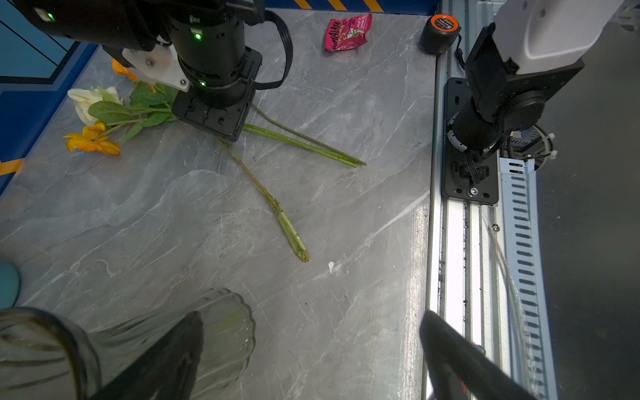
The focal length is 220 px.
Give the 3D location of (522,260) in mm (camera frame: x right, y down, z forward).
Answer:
(268, 77, 285)

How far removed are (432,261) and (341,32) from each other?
0.401m

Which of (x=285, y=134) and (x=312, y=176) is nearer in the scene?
(x=312, y=176)

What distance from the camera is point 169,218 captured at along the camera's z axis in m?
0.348

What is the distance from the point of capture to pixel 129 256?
13.18 inches

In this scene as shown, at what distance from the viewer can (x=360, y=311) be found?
28.3 centimetres

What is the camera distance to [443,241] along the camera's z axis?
0.992ft

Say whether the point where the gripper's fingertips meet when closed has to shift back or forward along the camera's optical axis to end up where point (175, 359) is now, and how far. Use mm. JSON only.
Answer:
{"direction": "back", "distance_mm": 22}

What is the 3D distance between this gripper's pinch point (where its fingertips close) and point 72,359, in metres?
0.102

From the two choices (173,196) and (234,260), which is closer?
(234,260)

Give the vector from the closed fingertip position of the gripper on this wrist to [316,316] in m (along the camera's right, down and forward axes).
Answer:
(0.007, 0.093, 0.192)

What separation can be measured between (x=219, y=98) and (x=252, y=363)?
0.948 feet

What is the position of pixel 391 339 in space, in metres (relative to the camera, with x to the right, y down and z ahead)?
(0.096, 0.163, 0.271)

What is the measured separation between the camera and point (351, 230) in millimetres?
316

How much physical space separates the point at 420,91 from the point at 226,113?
0.318 m

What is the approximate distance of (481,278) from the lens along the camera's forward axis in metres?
0.284

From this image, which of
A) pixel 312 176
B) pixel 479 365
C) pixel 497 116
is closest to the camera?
pixel 479 365

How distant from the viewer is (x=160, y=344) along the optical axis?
7.2 centimetres

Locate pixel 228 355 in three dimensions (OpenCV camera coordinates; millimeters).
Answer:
(-104, 187, 281)

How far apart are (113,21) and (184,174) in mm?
254

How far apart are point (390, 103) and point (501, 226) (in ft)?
0.765

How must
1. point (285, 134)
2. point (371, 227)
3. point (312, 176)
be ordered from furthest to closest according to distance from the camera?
point (285, 134)
point (312, 176)
point (371, 227)

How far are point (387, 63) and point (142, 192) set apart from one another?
1.539ft

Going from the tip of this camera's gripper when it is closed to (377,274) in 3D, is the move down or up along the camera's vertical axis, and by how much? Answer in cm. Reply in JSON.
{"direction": "down", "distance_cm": 4.6}

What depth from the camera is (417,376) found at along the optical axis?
25.7cm

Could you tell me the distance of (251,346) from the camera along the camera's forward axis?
282 mm

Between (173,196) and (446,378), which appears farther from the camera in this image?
(173,196)
